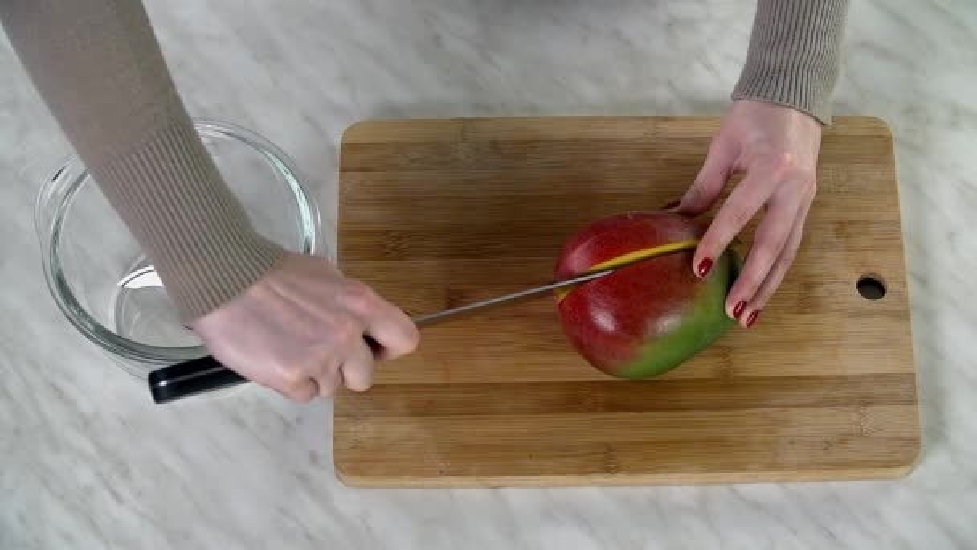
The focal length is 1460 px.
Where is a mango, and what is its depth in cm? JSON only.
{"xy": [643, 293], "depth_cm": 80.0}
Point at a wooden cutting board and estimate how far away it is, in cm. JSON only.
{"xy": [527, 364], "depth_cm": 85.6}
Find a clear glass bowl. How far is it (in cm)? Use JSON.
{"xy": [121, 264], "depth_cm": 90.8}
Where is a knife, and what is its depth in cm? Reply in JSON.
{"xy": [225, 377], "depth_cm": 74.3}
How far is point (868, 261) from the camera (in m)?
0.879
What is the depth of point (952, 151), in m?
0.943
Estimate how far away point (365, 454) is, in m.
0.845
